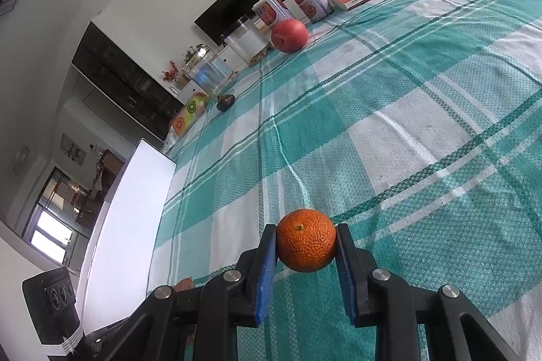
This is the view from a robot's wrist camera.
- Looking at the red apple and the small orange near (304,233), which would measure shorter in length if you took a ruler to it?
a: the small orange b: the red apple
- a
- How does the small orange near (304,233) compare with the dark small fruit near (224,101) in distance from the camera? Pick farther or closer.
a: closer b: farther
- a
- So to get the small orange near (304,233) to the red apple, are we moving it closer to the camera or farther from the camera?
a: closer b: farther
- b
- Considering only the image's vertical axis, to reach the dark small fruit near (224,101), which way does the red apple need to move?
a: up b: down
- b
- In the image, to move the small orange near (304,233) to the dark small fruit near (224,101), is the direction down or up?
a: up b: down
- a
